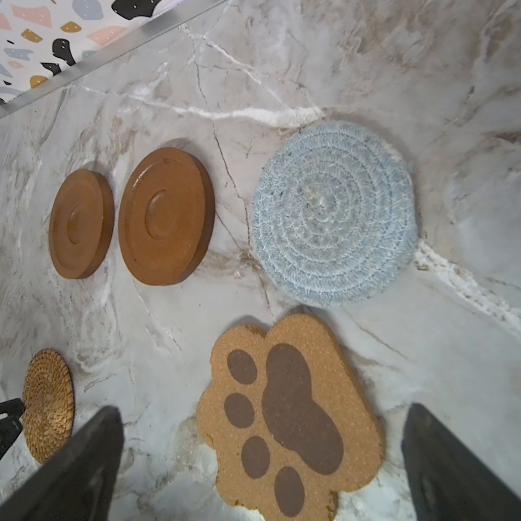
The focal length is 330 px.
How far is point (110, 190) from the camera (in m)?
0.34
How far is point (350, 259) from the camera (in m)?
0.19
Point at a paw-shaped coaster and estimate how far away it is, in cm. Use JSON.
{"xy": [287, 422], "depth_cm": 19.7}
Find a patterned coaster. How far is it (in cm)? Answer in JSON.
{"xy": [47, 387], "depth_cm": 35.2}
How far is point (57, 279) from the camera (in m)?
0.38
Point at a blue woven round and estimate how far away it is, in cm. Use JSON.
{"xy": [334, 220], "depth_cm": 19.5}
